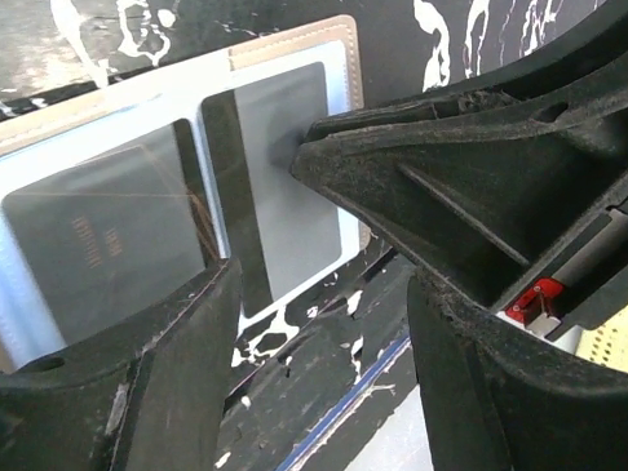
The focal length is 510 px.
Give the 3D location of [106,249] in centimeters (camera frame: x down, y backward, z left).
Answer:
(0.4, -14.4, 5.8)

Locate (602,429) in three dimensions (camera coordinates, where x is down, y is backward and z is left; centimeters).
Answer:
(1.8, -4.8, -2.8)

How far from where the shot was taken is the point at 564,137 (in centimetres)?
12.9

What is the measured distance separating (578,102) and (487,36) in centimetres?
16.2

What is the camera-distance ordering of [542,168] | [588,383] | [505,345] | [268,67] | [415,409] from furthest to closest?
[415,409], [268,67], [542,168], [505,345], [588,383]

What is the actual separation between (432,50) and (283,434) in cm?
20.1

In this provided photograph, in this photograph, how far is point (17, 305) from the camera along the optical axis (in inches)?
5.19

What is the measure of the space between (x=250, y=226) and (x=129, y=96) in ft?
0.20

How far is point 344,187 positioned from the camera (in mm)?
163

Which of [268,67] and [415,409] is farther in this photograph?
[415,409]

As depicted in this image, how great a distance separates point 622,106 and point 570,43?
0.150 feet

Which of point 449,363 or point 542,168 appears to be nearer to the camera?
point 449,363

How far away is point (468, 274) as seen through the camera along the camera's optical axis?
0.16m

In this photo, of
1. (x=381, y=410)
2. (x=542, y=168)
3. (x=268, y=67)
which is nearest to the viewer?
(x=542, y=168)

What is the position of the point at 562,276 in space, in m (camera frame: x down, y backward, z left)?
(0.012, -0.147, -0.073)

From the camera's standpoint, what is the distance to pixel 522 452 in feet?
0.20

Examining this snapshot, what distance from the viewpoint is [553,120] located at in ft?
0.41

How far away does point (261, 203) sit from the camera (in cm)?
17.9

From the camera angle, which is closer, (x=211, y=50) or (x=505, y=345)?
(x=505, y=345)

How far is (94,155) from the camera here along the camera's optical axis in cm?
13.5

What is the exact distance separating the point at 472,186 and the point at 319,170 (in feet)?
0.15

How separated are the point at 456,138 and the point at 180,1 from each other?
8.6cm

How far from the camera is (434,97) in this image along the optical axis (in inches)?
6.35
